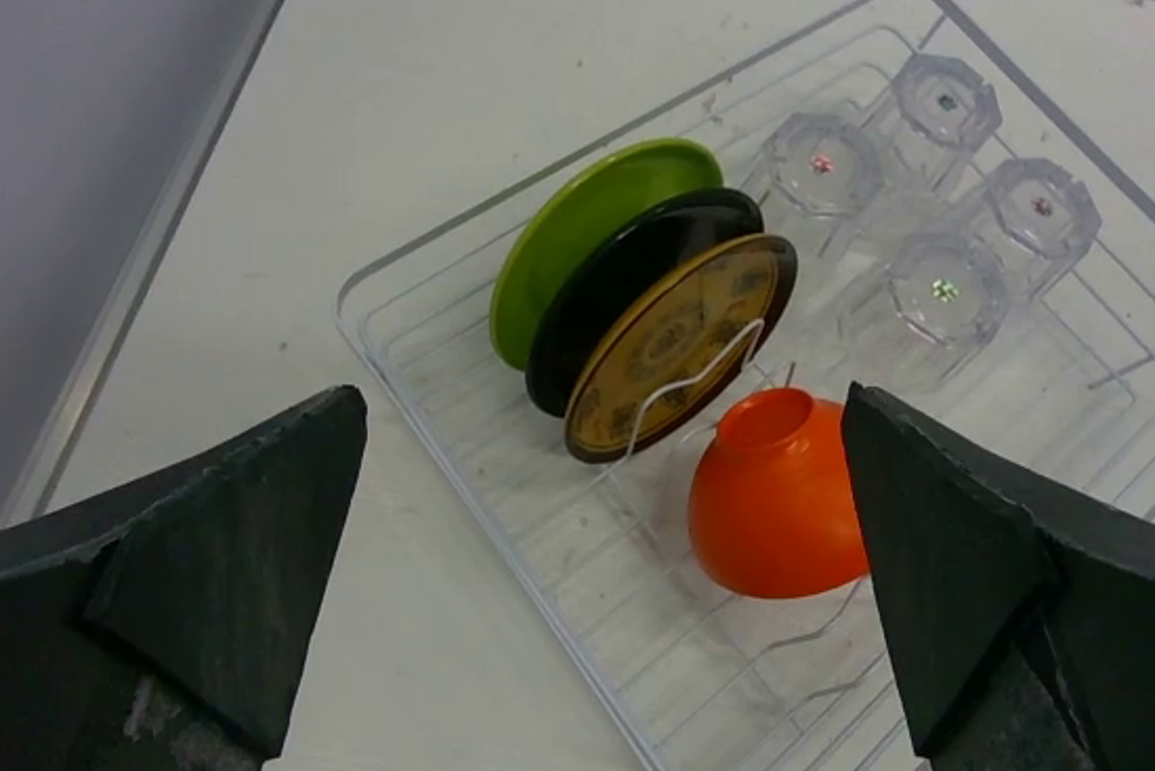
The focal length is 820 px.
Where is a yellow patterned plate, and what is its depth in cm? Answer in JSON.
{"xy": [681, 322], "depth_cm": 38.8}
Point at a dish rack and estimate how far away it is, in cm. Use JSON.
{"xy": [1124, 374], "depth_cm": 54.3}
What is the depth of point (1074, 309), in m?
0.557
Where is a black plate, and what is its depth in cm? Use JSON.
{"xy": [696, 221], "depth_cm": 37.4}
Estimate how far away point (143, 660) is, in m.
0.082
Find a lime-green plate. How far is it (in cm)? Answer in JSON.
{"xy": [649, 173], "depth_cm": 38.3}
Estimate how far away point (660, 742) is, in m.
0.407
